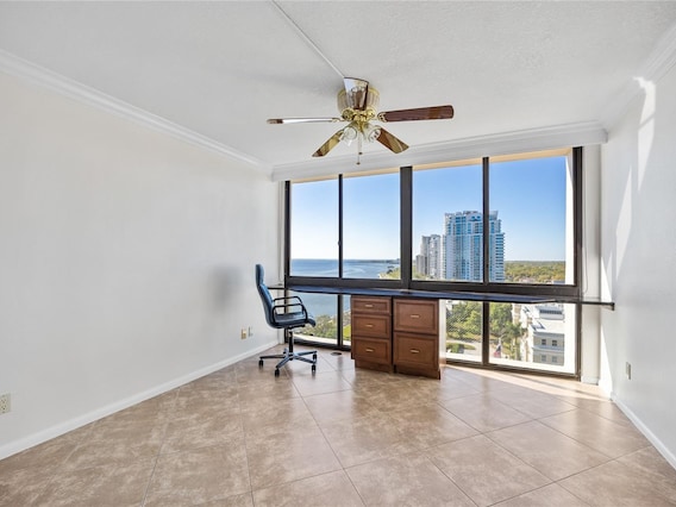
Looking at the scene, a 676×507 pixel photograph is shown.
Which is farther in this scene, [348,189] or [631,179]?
[348,189]

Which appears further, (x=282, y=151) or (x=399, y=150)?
(x=282, y=151)

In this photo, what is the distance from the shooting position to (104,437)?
7.90ft

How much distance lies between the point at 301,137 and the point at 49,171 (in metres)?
2.17

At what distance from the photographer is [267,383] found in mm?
3438

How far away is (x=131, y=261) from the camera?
9.70ft

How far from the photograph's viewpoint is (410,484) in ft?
6.18

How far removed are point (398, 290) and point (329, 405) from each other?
169cm

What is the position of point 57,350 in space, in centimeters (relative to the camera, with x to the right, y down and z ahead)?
(-203, 70, 244)

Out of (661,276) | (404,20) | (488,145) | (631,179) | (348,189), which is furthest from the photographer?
(348,189)

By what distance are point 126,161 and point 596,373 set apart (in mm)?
4858

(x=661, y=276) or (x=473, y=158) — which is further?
(x=473, y=158)

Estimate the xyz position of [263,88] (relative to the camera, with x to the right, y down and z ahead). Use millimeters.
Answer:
(-563, -1251, 2542)

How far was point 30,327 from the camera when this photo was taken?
2.30 m

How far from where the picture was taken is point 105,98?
8.78ft

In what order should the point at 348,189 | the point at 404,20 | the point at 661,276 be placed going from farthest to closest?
1. the point at 348,189
2. the point at 661,276
3. the point at 404,20

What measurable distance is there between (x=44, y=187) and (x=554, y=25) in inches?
133

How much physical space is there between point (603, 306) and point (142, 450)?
3958 millimetres

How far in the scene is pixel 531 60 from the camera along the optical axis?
2.14 m

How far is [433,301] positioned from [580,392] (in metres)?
1.56

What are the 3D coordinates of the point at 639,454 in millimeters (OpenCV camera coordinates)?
(1956, 1300, 2142)

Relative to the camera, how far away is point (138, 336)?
302 centimetres

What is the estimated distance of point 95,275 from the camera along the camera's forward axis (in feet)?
8.80
